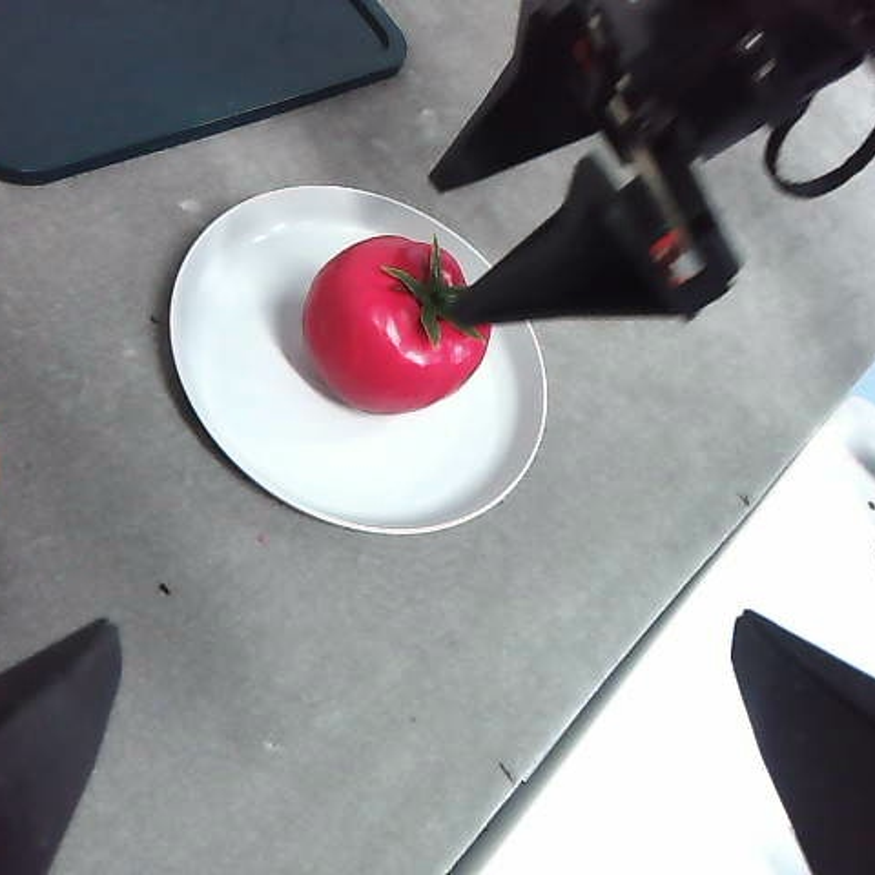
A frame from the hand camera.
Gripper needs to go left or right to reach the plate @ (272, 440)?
left
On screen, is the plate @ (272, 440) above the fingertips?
yes
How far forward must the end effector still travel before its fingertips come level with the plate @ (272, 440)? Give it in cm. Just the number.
23.9
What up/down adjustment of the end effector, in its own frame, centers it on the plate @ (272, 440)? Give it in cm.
down: 5.8
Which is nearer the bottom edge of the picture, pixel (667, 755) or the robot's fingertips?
pixel (667, 755)
